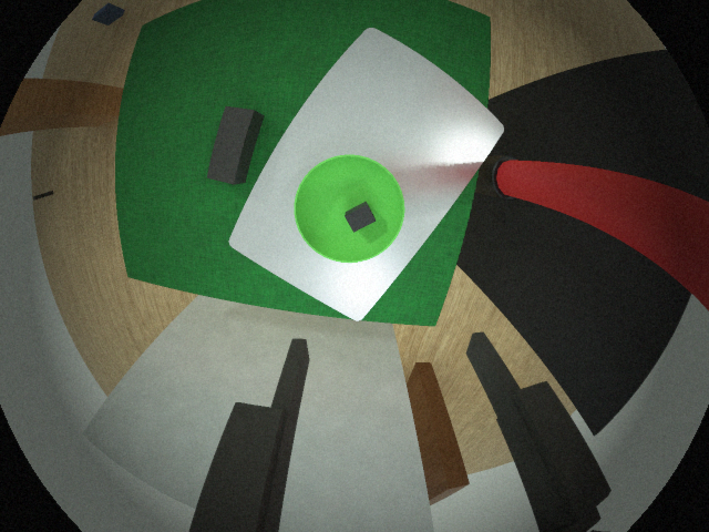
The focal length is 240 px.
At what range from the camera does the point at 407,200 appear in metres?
0.41

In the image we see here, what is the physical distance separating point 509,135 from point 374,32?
1.979 feet

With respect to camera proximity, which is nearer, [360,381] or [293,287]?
[293,287]

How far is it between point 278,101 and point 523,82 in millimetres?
1424

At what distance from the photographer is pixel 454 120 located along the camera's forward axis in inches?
13.64

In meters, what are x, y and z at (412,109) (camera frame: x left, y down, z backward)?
(-0.102, -0.274, -0.342)

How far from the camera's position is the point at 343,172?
1.235 ft

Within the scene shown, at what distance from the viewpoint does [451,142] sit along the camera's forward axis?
36.3cm

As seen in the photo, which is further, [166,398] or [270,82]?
[166,398]

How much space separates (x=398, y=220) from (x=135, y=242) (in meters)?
0.65

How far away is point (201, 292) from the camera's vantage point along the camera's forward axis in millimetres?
482

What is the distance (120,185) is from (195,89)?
32.4 centimetres

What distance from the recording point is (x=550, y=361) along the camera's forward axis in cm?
39.4

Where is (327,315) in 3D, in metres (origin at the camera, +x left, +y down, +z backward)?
(0.059, 0.107, -0.502)

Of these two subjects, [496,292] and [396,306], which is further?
[496,292]

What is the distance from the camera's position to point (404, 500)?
0.32m

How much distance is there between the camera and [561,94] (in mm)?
337
